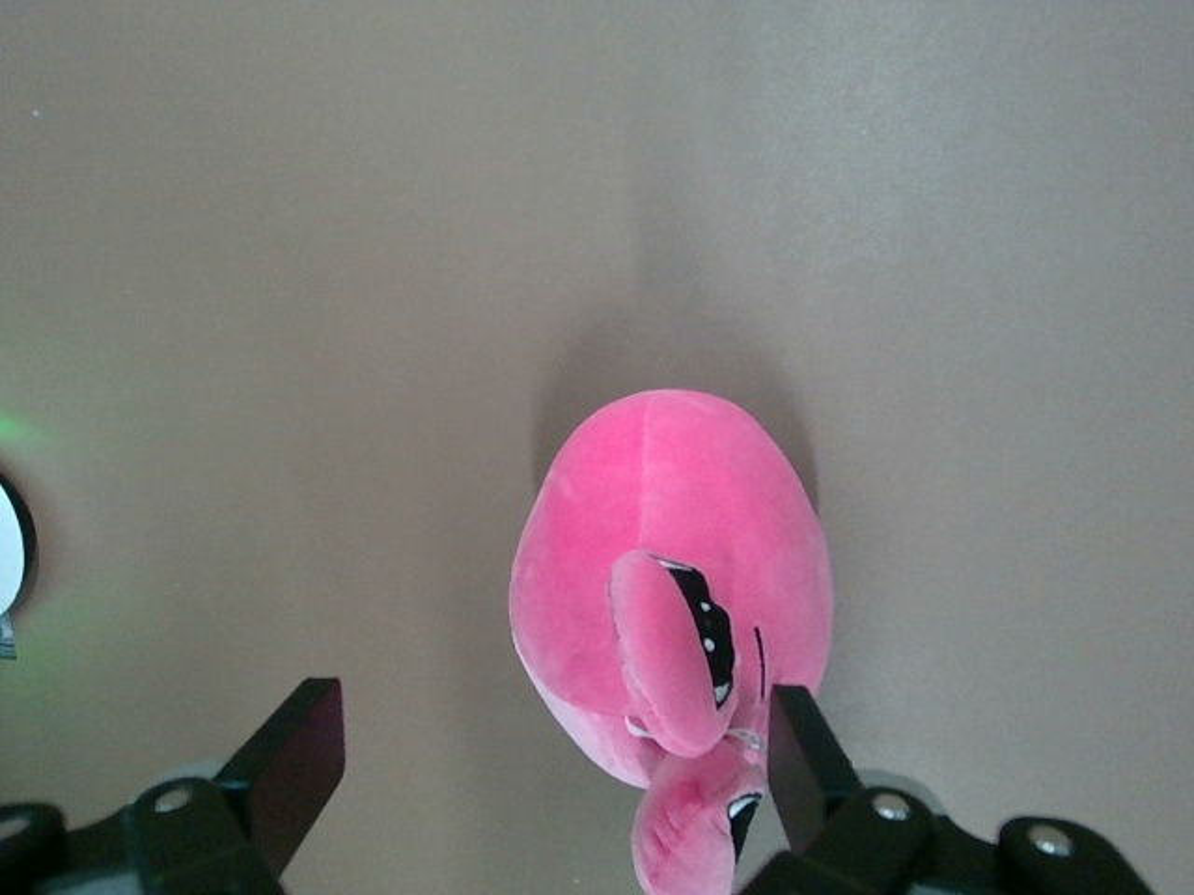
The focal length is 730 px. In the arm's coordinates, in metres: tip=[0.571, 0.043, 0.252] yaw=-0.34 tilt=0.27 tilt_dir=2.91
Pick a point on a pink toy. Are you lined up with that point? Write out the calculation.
Pink toy: pixel (668, 588)
Spot straight below the gripper: (614, 645)
Gap right in the image ≈ 0.013 m
Gap up in the image ≈ 0.012 m
Image right, in the arm's axes = (cos(yaw), sin(yaw)) = (cos(-0.34), sin(-0.34)) = (0.943, -0.333)
Image up, in the arm's axes = (-sin(yaw), cos(yaw)) = (0.333, 0.943)
Move = gap right × image right + gap up × image up = 0.013 × (0.943, -0.333) + 0.012 × (0.333, 0.943) = (0.016, 0.007) m
New position = tip + move = (0.571, 0.043) + (0.016, 0.007) = (0.587, 0.050) m
Distance to move = √(0.016² + 0.007²) = 0.017 m
Lined up (within 0.02 m)? 0.017 < 0.02, so yes
